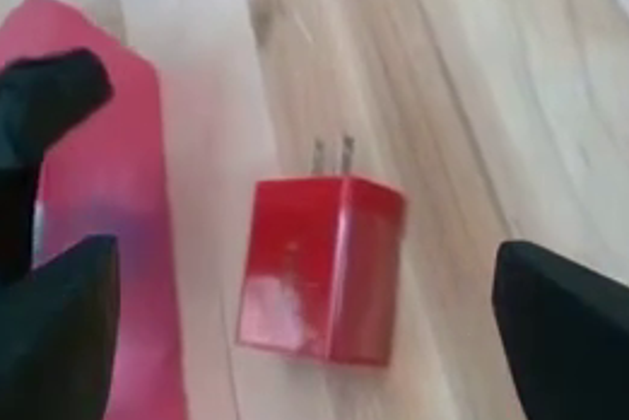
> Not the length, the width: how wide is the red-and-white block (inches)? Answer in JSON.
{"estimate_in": 1.9}
